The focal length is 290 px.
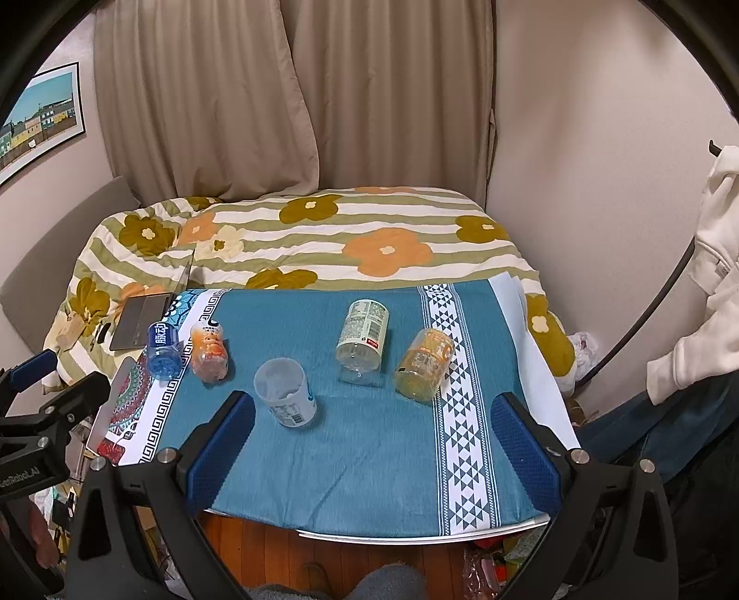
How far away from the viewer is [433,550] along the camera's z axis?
695 millimetres

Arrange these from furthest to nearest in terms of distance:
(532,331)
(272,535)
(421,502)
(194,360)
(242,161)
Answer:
(242,161) > (272,535) > (532,331) > (194,360) > (421,502)

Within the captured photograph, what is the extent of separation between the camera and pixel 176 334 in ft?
1.357

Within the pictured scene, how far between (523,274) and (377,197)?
71.0cm

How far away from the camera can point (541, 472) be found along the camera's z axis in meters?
0.066

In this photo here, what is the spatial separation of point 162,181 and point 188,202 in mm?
244

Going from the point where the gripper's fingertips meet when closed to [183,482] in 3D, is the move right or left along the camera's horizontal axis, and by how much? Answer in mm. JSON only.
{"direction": "left", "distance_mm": 52}

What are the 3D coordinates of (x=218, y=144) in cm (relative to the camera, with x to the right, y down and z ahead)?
(-81.5, -92.7, 117.8)

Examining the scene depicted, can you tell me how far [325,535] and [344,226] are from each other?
3.215 ft

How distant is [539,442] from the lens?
72 millimetres

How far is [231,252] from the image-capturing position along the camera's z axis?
99.4 centimetres

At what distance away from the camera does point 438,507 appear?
257mm

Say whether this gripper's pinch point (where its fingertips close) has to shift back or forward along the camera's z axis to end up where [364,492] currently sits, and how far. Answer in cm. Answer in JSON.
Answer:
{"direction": "forward", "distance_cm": 14.6}

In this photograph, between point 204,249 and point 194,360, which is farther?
point 204,249

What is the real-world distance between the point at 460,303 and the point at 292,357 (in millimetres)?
296

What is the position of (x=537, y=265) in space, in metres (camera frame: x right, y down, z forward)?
(0.681, -0.200, 0.987)

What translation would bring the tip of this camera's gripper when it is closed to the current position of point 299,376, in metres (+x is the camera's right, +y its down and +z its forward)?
(-0.081, 0.035, 0.188)

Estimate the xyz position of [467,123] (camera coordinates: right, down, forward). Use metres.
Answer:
(0.509, -0.991, 1.162)

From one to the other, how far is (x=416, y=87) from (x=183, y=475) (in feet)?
5.041

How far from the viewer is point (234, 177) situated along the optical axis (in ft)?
4.316

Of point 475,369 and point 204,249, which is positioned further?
point 204,249

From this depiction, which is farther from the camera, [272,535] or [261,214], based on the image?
[261,214]

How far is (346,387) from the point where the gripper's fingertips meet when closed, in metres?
0.256

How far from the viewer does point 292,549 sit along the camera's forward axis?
2.313 ft

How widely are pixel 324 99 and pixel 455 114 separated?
0.662 metres

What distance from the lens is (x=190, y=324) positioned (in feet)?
1.531

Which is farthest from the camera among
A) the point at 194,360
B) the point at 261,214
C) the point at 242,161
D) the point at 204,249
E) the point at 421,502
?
the point at 242,161
